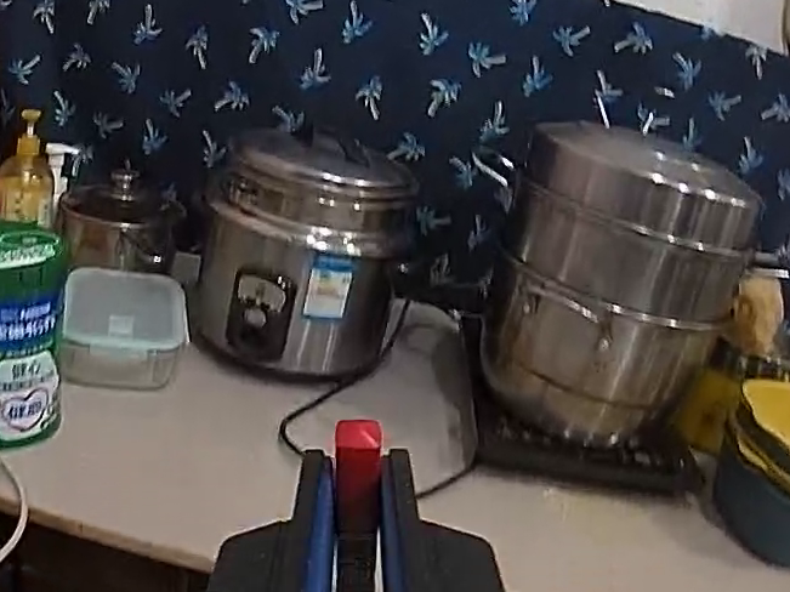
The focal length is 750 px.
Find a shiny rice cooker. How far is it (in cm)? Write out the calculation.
Position in the image: (301, 266)
Edges: (207, 235), (393, 282)
Span in the image = sqrt((393 - 207)^2 + (282 - 235)^2) = 192 px
Real span ≈ 22.2 cm
Depth = focal length * real span / span in the image = 750 * 22.2 / 192 = 86.7 cm
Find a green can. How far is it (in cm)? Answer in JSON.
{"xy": [0, 320], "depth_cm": 58.1}
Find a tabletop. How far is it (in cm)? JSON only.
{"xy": [234, 460], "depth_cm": 71.1}
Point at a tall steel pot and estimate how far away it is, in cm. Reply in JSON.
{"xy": [623, 302], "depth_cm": 71.9}
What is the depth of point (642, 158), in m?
0.702
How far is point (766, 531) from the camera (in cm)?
69.5
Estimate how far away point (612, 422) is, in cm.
77.2
